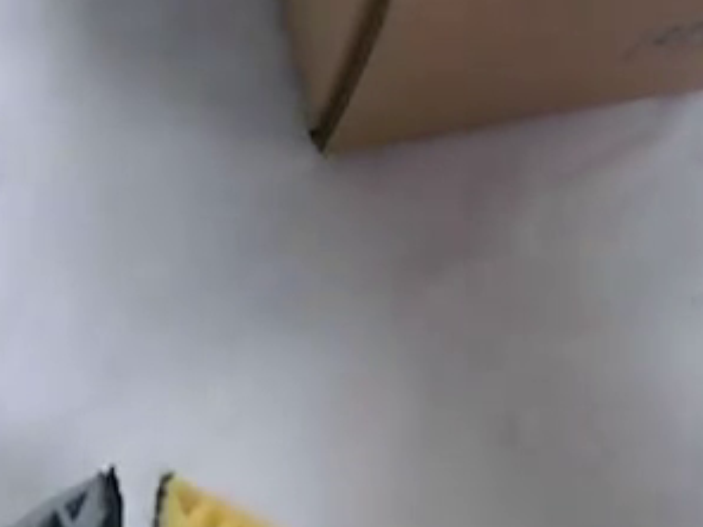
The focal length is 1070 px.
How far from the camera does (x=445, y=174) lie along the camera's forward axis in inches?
6.36

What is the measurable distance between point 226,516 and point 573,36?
0.069m

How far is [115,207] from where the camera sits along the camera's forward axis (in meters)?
0.151

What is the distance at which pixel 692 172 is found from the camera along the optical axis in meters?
0.169

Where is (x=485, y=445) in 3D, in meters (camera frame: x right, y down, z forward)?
(0.019, 0.026, 0.154)

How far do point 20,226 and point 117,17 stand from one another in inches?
1.37

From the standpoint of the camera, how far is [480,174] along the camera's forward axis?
0.533ft

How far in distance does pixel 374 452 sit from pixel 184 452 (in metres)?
0.027

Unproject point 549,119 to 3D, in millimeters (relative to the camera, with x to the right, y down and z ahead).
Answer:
(29, -21, 166)

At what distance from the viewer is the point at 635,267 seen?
0.164 m

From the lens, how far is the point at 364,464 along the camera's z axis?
0.150 meters

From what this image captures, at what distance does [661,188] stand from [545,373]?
1.32 inches

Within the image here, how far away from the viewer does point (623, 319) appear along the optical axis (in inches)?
6.38

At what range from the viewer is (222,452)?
0.146 m

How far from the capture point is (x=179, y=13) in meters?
0.159

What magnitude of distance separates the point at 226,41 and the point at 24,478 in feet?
0.229

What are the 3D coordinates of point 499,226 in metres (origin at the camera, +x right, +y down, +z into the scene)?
(0.021, -0.005, 0.161)

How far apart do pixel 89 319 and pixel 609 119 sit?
0.083m
